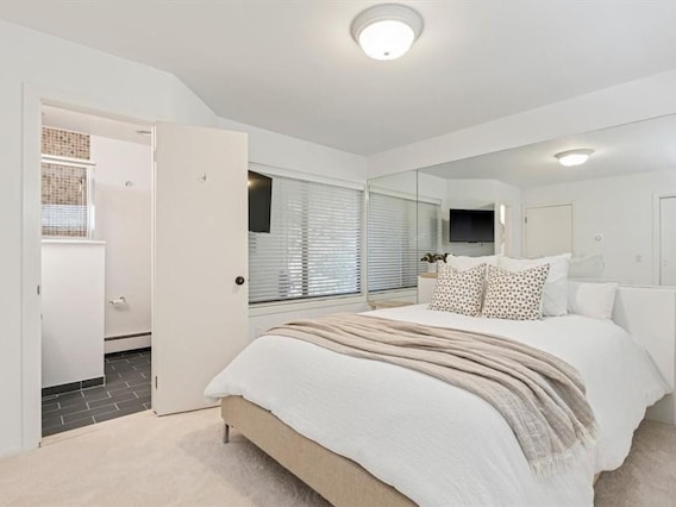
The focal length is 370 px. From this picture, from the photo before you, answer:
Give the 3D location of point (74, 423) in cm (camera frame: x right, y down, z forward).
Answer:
(-183, 118, 259)

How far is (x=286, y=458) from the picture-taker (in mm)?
1760

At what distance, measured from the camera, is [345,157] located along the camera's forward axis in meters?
4.68

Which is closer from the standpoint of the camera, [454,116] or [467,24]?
[467,24]

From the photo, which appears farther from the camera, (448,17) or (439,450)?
(448,17)

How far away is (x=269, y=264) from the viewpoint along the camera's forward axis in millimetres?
3985

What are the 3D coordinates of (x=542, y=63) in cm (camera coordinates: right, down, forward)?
(139, -129, 246)

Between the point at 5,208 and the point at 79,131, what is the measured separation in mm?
2169

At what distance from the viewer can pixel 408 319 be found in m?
2.54

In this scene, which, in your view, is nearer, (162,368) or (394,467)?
(394,467)

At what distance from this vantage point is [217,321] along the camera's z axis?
294cm

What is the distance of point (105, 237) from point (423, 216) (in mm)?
3675

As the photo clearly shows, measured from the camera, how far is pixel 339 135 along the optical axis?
4043 millimetres

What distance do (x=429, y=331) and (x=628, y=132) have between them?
2274 millimetres

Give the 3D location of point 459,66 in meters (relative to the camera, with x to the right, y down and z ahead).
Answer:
(0.85, -1.31, 2.53)

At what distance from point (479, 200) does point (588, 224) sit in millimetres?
1000

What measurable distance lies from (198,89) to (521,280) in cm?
289

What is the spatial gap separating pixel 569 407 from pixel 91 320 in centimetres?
364

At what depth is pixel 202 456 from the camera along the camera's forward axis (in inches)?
83.3

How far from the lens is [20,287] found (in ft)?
7.30

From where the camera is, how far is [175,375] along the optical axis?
9.02 ft

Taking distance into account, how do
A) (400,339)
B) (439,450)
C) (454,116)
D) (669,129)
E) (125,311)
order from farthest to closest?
(125,311) → (454,116) → (669,129) → (400,339) → (439,450)

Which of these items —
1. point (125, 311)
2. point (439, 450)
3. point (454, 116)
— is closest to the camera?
point (439, 450)
